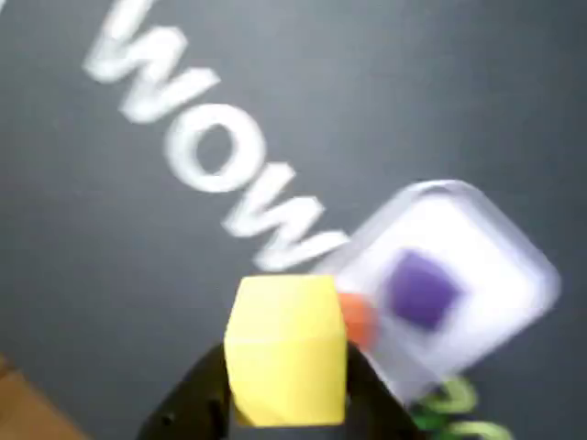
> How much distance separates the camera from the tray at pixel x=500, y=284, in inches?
approx. 7.0 inches
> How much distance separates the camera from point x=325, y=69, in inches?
approx. 6.2 inches
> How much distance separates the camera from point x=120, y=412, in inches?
approx. 9.3 inches
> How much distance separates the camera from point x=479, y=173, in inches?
approx. 6.4 inches
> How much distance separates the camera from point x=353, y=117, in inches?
approx. 6.4 inches
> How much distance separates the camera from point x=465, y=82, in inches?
approx. 6.0 inches
